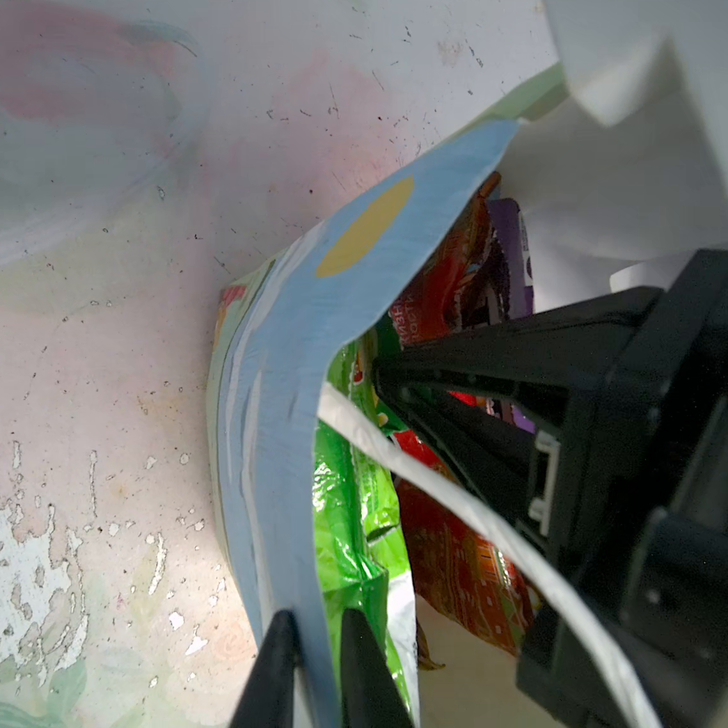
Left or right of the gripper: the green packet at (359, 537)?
right

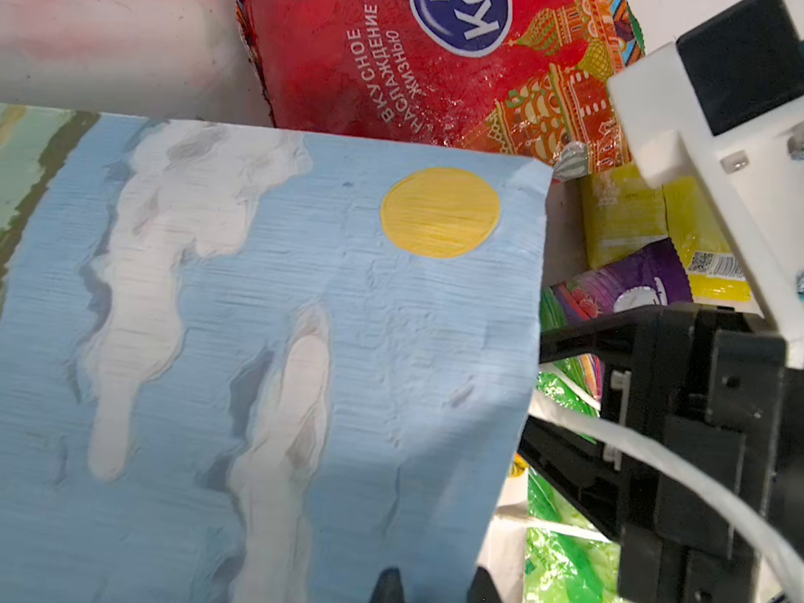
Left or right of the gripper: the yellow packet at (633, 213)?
right

